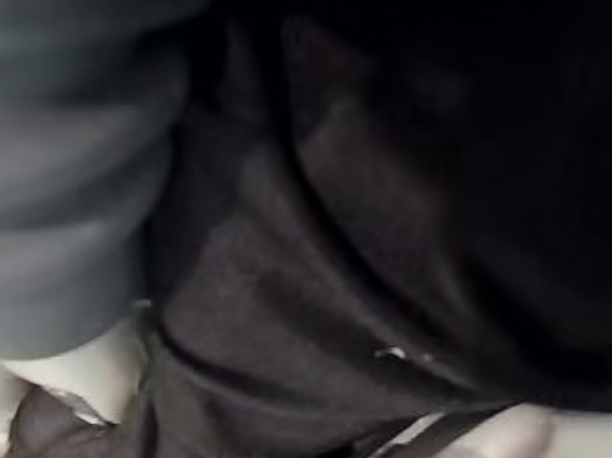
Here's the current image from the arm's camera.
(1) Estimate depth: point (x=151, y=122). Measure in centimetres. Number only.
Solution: 7.2
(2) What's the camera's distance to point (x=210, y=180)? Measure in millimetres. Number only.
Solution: 82
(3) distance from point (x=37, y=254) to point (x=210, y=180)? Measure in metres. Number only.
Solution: 0.026
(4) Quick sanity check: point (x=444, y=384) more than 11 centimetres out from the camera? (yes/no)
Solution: no
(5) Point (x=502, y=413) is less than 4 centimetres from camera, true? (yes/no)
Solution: no
